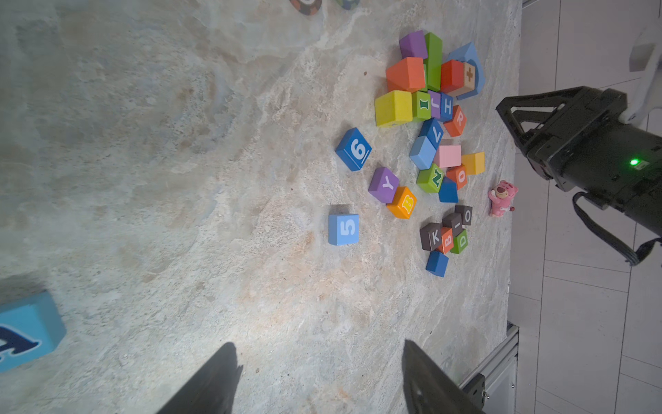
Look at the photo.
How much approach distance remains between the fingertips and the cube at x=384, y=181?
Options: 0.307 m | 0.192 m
0.192 m
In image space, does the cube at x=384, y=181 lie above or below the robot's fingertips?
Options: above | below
above
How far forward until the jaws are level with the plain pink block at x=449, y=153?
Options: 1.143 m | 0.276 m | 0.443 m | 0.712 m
0.276 m
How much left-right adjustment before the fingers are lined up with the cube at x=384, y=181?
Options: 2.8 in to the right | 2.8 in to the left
2.8 in to the right
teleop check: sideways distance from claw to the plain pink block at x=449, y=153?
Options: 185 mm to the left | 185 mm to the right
185 mm to the right
